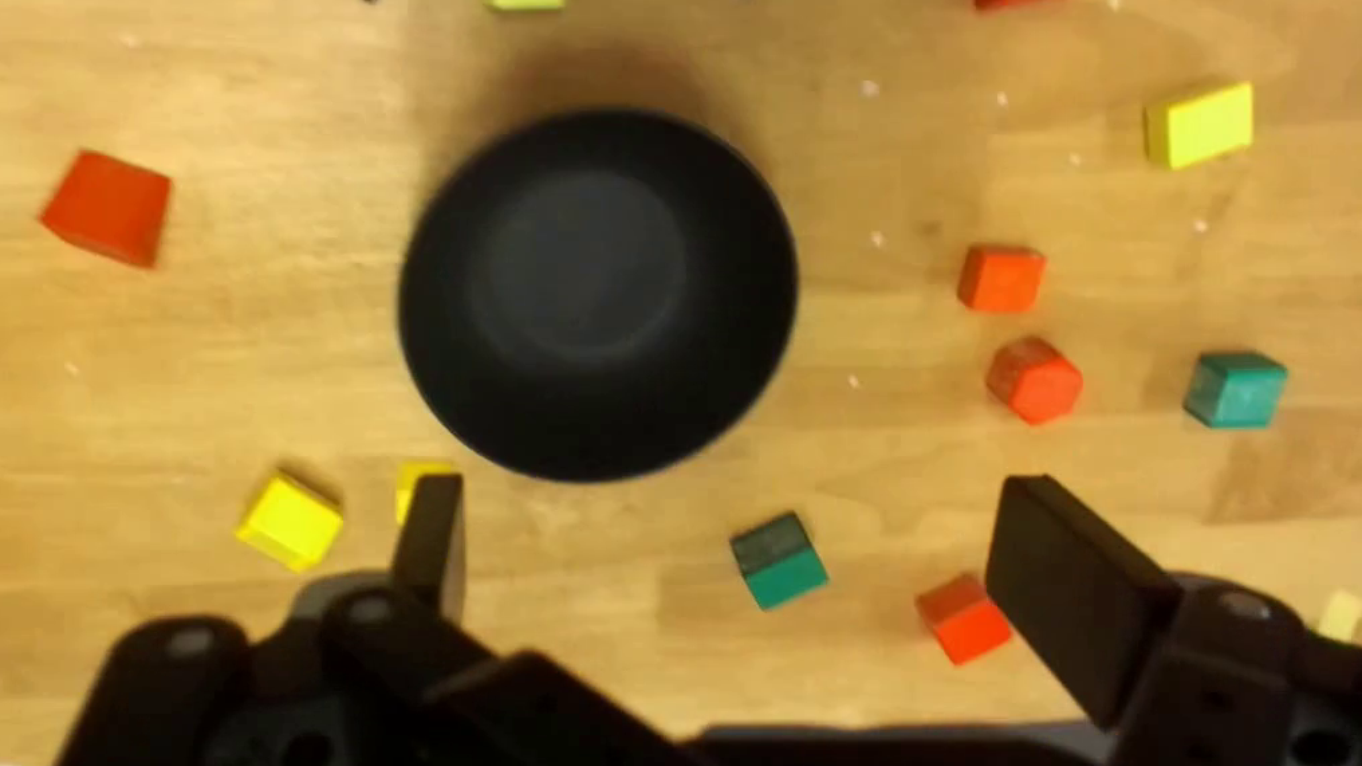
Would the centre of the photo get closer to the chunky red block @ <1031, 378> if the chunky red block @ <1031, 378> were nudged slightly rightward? no
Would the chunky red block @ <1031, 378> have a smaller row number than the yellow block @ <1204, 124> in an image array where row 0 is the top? no
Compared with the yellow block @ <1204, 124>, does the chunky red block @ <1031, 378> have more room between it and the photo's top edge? yes
